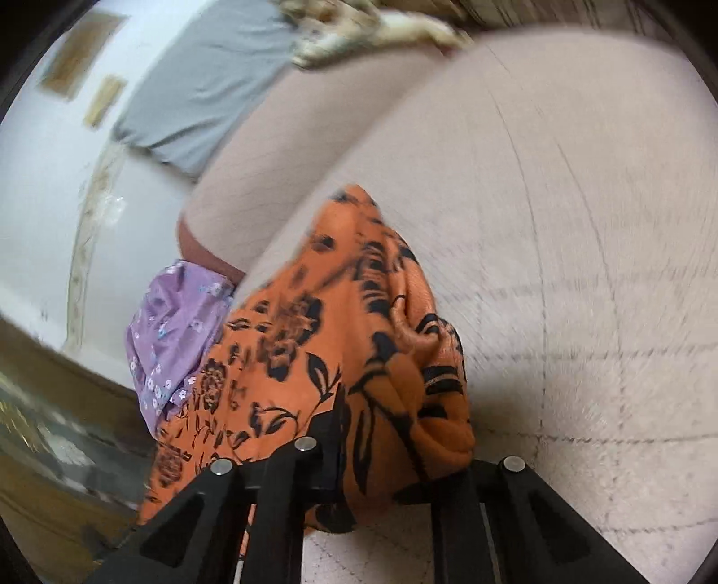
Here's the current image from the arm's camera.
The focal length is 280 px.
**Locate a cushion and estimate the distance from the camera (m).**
[560, 251], 0.103 m

